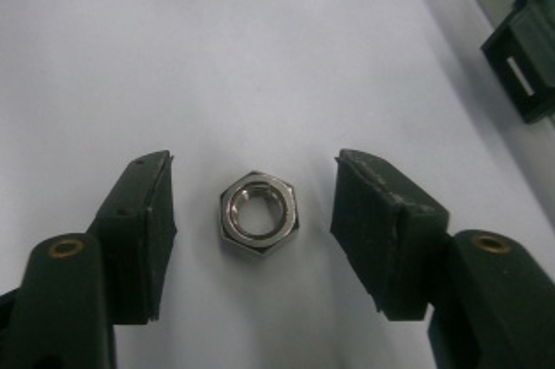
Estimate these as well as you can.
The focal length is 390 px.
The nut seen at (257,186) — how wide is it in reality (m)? 0.02
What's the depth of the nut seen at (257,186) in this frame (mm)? 104
